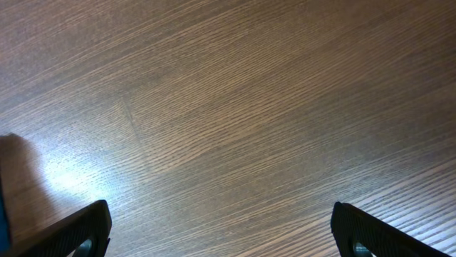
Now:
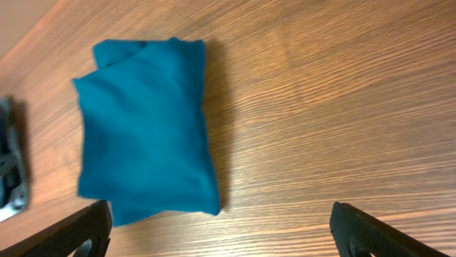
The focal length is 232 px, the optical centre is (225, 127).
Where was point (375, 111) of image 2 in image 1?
[209, 175]
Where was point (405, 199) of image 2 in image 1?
[238, 243]
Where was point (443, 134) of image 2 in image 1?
[255, 189]
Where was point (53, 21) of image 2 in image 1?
out of view
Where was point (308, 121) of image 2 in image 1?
[159, 189]
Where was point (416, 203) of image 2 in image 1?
[245, 245]
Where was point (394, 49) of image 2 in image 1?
[216, 123]
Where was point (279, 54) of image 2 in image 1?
[125, 126]
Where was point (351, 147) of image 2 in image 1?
[195, 207]
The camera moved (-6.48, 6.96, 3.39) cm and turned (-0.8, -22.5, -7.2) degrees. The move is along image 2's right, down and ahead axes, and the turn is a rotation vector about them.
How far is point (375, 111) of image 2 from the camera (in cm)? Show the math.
In image 1: (209, 175)
Lens distortion: small
With the camera's turn undone = (209, 175) rotated by (0.8, 22.5, 7.2) degrees = (296, 177)
Shift in x = 296 - 375 = -79 px
Pixels from centre = 296 - 225 = 71 px
Depth = (focal length * move right - pixels from centre * move ahead) / shift = (232 * (-6.48) - 71 * 3.39) / (-79) = (-1503.36 - 240.69) / (-79) = -1744.05 / (-79) = 22.1 cm
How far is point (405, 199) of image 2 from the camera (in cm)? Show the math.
In image 1: (238, 243)
Lens distortion: small
With the camera's turn undone = (238, 243) rotated by (0.8, 22.5, 7.2) degrees = (319, 256)
Shift in x = 319 - 405 = -86 px
Pixels from centre = 319 - 225 = 94 px
Depth = (focal length * move right - pixels from centre * move ahead) / shift = (232 * (-6.48) - 94 * 3.39) / (-86) = (-1503.36 - 318.66) / (-86) = -1822.02 / (-86) = 21.2 cm
